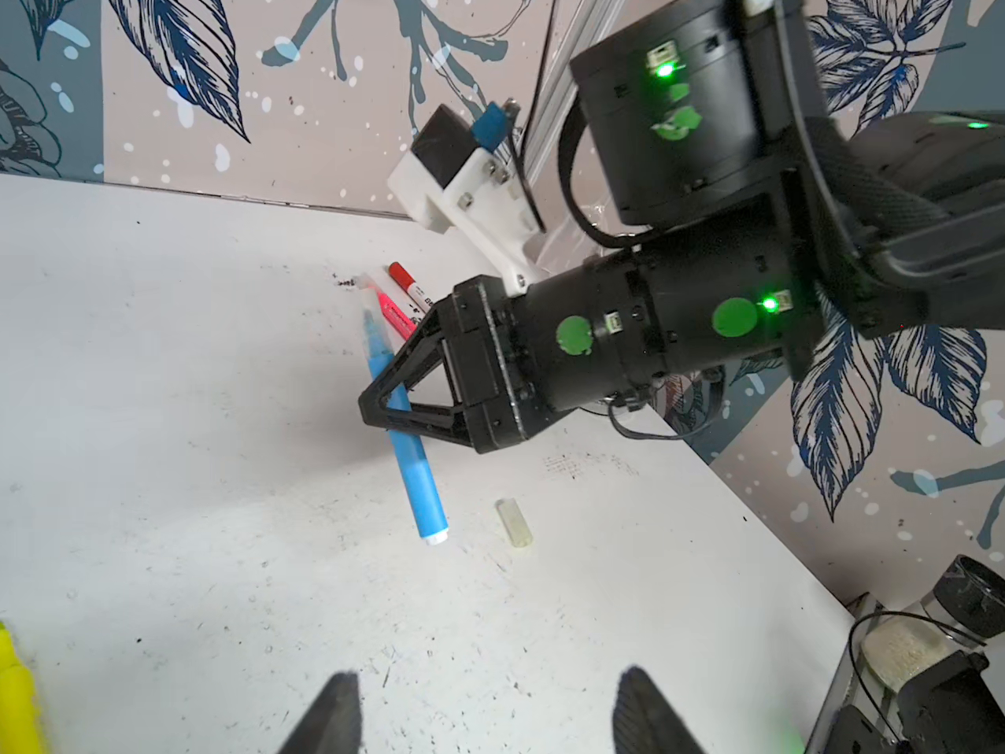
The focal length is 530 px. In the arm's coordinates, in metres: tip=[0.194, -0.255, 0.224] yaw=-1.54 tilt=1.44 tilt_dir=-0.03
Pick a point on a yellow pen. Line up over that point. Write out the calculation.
Yellow pen: pixel (22, 744)
Going straight down, the gripper lands: below the image
Offset right in the image ≈ -0.105 m
Offset up in the image ≈ 0.050 m
Image right, in the arm's axes = (cos(yaw), sin(yaw)) = (cos(-1.54), sin(-1.54)) = (0.031, -1.000)
Image up, in the arm's axes = (-sin(yaw), cos(yaw)) = (1.000, 0.031)
Move = offset right * image right + offset up * image up = -0.105 * (0.031, -1.000) + 0.050 * (1.000, 0.031) = (0.047, 0.107) m
Target = tip + move = (0.194, -0.255) + (0.047, 0.107) = (0.241, -0.148) m
Length of the move = sqrt(0.047^2 + 0.107^2) = 0.117 m
Lined up before the move (within 0.02 m)? 0.117 >= 0.02, so no
